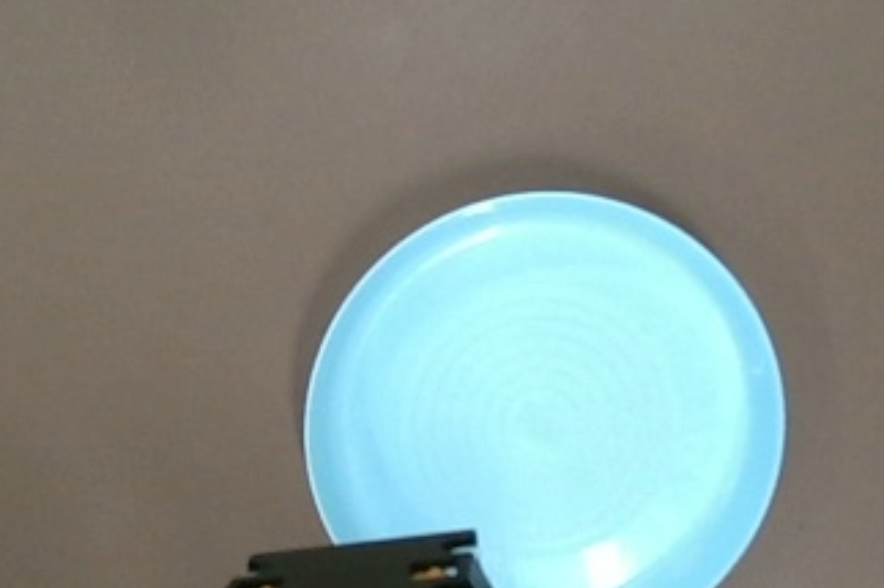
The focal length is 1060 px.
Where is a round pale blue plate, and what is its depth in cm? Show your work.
Pixel: (546, 376)
Edge pixels: (357, 287), (749, 542)
Span in pixels = sqrt((749 - 357)^2 + (542 - 287)^2) = 468 px
True span: about 18.5 cm
Depth = focal length * true span / span in pixels = 1060 * 18.5 / 468 = 41.9 cm
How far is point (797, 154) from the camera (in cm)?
41.2
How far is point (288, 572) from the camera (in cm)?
15.1
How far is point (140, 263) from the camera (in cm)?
41.0
